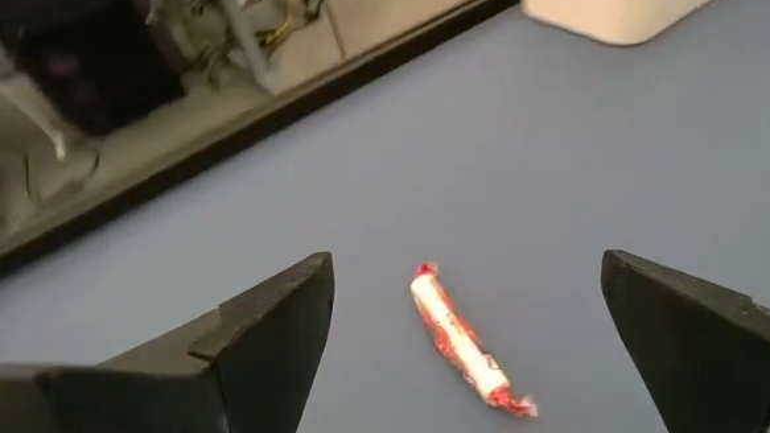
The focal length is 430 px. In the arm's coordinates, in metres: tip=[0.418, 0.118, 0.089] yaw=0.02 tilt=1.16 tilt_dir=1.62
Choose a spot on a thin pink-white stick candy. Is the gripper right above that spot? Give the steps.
Thin pink-white stick candy: pixel (458, 351)
Spot straight below the gripper: (468, 407)
Error right in the image ≈ -0.003 m
Error up in the image ≈ 0.019 m
Image right, in the arm's axes = (cos(yaw), sin(yaw)) = (cos(0.02), sin(0.02)) = (1.000, 0.020)
Image up, in the arm's axes = (-sin(yaw), cos(yaw)) = (-0.020, 1.000)
Move = error right × image right + error up × image up = -0.003 × (1.000, 0.020) + 0.019 × (-0.020, 1.000) = (-0.003, 0.019) m
Target = tip + move = (0.418, 0.118) + (-0.003, 0.019) = (0.415, 0.137) m
Length of the move = √((-0.003)² + 0.019²) = 0.019 m
Lined up (within 0.02 m)? 0.019 < 0.02, so yes
